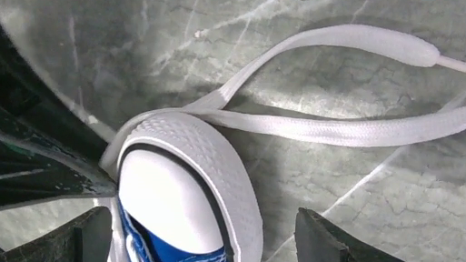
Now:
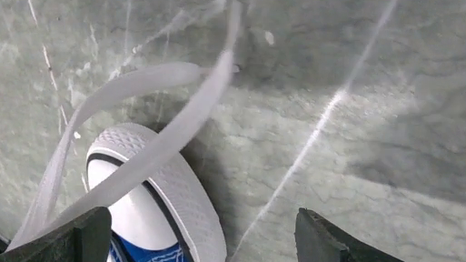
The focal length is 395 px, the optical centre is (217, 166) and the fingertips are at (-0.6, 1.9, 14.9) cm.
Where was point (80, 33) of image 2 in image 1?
[127, 7]
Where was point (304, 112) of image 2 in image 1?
[400, 121]
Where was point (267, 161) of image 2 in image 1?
[338, 167]
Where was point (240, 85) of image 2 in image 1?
[327, 86]
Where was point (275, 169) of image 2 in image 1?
[346, 176]
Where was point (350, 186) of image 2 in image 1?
[432, 200]
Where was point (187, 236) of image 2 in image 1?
[234, 241]
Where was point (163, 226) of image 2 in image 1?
[213, 229]
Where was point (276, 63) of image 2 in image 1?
[380, 67]
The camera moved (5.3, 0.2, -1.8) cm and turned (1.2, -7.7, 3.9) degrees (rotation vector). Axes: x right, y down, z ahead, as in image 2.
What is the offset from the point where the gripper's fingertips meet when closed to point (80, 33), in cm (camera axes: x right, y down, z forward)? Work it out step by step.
Same point in image 1: (127, 7)
Lens distortion: small
Corrected for the turn = (127, 7) rotated by (-1.2, 7.7, -3.9) degrees = (172, 25)
Shift in x = 172 − 80 = 92 px
Pixels from centre = 172 − 217 = -45 px
Depth = (focal length × move right − pixels from centre × move ahead) / shift = (395 × 5.3 − (-45) × (-1.8)) / 92 = (2093.5 − 81) / 92 = 2012.5 / 92 = 21.9 cm
Right of the camera = (x − centre x) × depth / focal length = (80 − 217) × 21.9 / 395 = -7.6 cm
Down from the camera = (y − centre y) × depth / focal length = (33 − 166) × 21.9 / 395 = -7.4 cm
From the fingertips = (right, down, depth) − fingertips = (-7.6, -7.4, 21.9) − (-0.6, 1.9, 14.9) = (-7.0, -9.3, 7.0) cm
Between the fingers? no
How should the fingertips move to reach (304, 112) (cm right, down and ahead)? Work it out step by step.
Same point in image 1: (400, 121)
Lens distortion: small
Corrected for the turn = (400, 121) rotated by (-1.2, 7.7, -3.9) degrees = (465, 111)
Shift in x = 465 − 304 = 161 px
Pixels from centre = 465 − 217 = 248 px
Depth = (focal length × move right − pixels from centre × move ahead) / shift = (395 × 5.3 − 248 × (-1.8)) / 161 = (2093.5 − (-446.4)) / 161 = 2539.9 / 161 = 15.8 cm
Right of the camera = (x − centre x) × depth / focal length = (304 − 217) × 15.8 / 395 = 3.5 cm
Down from the camera = (y − centre y) × depth / focal length = (112 − 166) × 15.8 / 395 = -2.2 cm
From the fingertips = (right, down, depth) − fingertips = (3.5, -2.2, 15.8) − (-0.6, 1.9, 14.9) = (4.1, -4.1, 0.9) cm
Between the fingers? no
